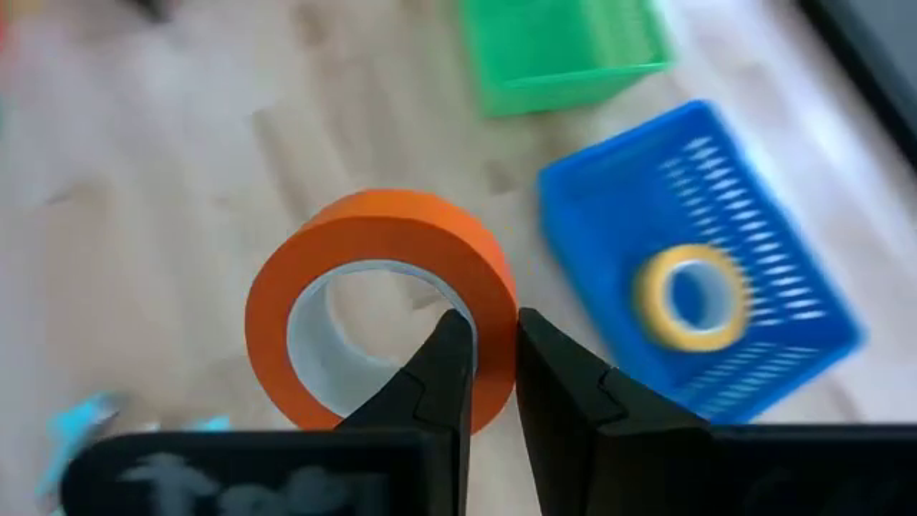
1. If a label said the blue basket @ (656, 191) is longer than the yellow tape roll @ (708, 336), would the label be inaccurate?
No.
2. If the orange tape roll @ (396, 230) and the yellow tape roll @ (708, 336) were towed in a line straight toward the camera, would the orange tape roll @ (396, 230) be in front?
Yes.
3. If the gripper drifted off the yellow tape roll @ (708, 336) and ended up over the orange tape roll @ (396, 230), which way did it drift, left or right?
Left.
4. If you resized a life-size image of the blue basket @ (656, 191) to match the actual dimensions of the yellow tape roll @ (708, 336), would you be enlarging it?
No.
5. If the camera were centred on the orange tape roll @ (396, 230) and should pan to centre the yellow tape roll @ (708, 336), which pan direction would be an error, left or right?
Left.
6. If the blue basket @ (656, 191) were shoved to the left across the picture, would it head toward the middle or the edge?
The middle.
